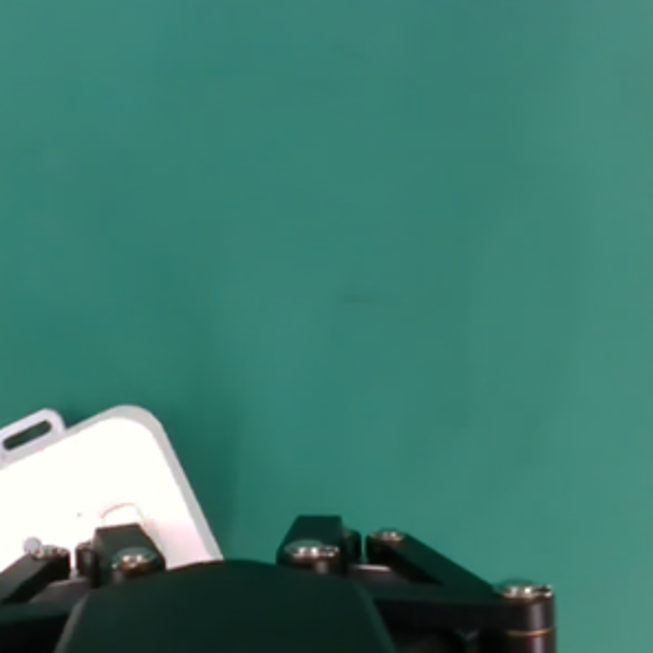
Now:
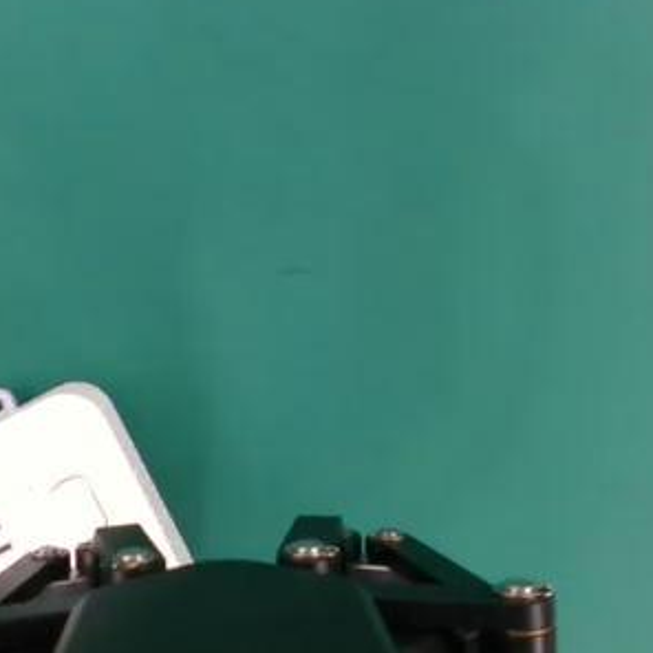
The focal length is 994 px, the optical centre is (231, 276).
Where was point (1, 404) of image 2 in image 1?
[49, 425]
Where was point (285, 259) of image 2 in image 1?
[341, 282]
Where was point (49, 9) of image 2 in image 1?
[106, 23]
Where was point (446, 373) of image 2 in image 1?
[504, 404]
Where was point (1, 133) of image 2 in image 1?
[54, 147]
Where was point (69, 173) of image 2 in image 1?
[122, 189]
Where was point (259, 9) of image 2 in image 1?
[320, 27]
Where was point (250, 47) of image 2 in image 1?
[310, 65]
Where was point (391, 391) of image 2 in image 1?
[447, 421]
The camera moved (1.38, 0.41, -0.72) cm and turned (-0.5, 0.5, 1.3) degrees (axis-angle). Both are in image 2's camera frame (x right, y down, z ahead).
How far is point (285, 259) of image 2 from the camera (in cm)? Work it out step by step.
Same point in image 1: (341, 282)
Lens distortion: small
Corrected for the turn = (341, 282) rotated by (0.5, -0.5, -1.3) degrees = (332, 271)
Shift in x = 332 - 285 = 47 px
Pixels from centre = 332 - 231 = 101 px
Depth = (focal length * move right - pixels from centre * move ahead) / shift = (994 * 1.38 - 101 * (-0.72)) / 47 = (1371.72 - (-72.72)) / 47 = 1444.44 / 47 = 30.7 cm
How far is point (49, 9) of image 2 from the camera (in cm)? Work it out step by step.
Same point in image 1: (106, 23)
Lens distortion: small
Corrected for the turn = (106, 23) rotated by (0.5, -0.5, -1.3) degrees = (91, 16)
Shift in x = 91 - 49 = 42 px
Pixels from centre = 91 - 231 = -140 px
Depth = (focal length * move right - pixels from centre * move ahead) / shift = (994 * 1.38 - (-140) * (-0.72)) / 42 = (1371.72 - 100.8) / 42 = 1270.92 / 42 = 30.3 cm
